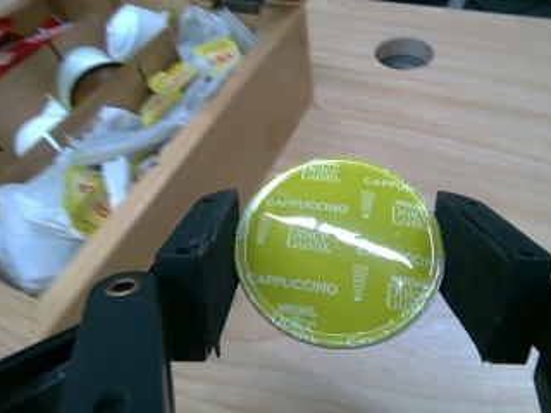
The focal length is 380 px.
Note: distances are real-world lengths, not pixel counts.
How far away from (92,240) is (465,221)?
0.435ft

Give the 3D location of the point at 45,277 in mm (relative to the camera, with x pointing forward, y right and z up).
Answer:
(148, -86, -27)

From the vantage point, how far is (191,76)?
0.227 metres

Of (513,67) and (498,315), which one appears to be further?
(513,67)

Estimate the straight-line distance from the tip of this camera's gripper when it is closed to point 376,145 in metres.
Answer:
0.163

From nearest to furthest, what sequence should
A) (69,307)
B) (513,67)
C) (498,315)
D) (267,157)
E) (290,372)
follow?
(498,315), (69,307), (290,372), (267,157), (513,67)

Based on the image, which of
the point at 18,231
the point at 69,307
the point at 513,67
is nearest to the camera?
the point at 69,307

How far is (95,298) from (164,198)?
0.102 metres

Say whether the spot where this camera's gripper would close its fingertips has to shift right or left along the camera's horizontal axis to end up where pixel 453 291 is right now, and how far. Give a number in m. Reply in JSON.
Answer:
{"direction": "right", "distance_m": 0.024}

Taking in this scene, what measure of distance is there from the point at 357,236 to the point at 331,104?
0.227 m

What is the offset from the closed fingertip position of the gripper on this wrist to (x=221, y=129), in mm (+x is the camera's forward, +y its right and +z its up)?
(78, -45, 45)

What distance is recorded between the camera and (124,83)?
228 mm

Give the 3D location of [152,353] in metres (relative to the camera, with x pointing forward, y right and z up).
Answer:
(0.053, -0.017, -0.020)

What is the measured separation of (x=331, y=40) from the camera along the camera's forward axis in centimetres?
34.2

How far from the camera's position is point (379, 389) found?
168mm

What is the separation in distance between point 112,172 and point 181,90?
7.4 cm

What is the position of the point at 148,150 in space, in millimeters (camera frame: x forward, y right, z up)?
(184, -60, 27)

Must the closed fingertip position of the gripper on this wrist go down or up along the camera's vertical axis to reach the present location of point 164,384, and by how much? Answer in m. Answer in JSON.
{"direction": "down", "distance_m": 0.016}

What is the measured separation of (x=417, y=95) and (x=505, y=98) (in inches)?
2.50

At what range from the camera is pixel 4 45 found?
27.3 centimetres

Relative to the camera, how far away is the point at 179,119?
19.7cm

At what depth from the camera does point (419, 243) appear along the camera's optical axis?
8.0cm

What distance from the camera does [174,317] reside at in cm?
7.1

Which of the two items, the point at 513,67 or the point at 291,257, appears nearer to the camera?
the point at 291,257

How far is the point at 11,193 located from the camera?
16.4 centimetres

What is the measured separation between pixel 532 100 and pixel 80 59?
0.322m

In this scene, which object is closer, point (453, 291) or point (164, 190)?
point (453, 291)
